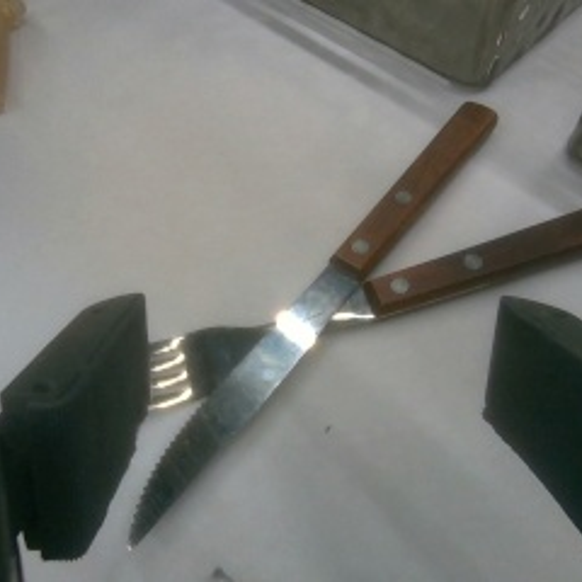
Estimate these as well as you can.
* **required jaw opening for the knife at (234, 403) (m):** 0.014
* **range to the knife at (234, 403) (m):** 0.166
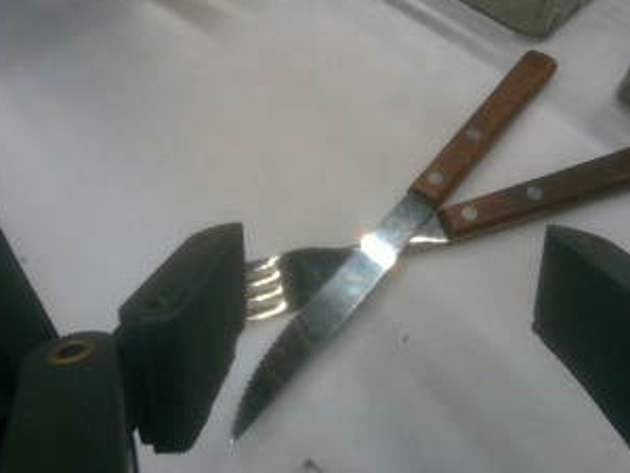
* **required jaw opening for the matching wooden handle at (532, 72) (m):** 0.015
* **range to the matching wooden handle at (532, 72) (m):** 0.205
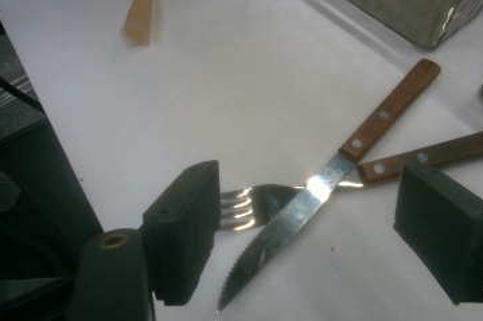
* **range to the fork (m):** 0.173
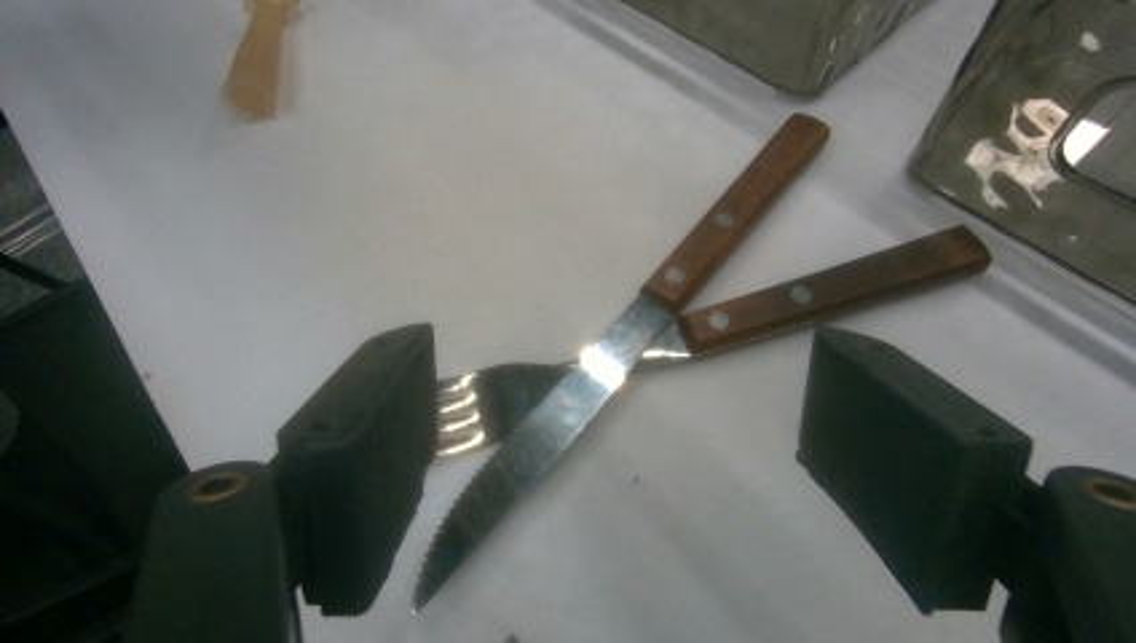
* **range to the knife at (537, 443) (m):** 0.164
